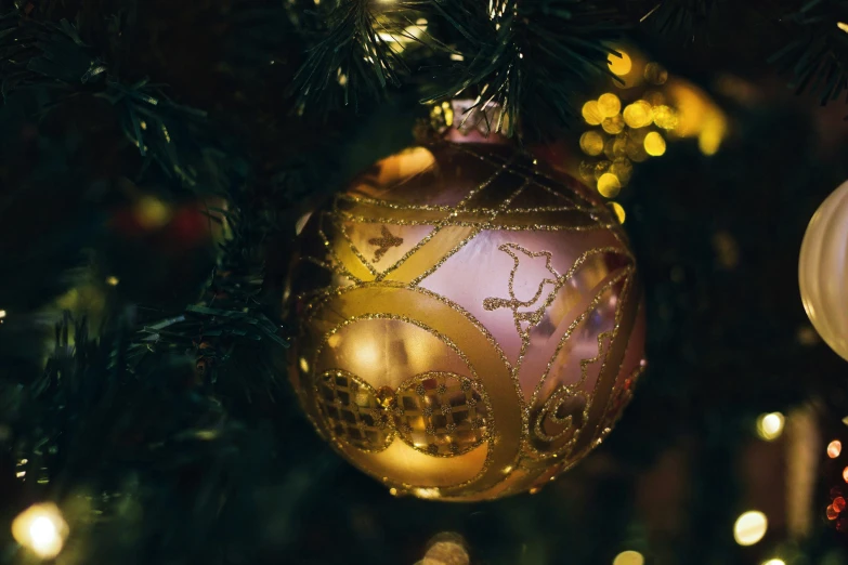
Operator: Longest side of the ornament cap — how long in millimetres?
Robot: About 17 mm
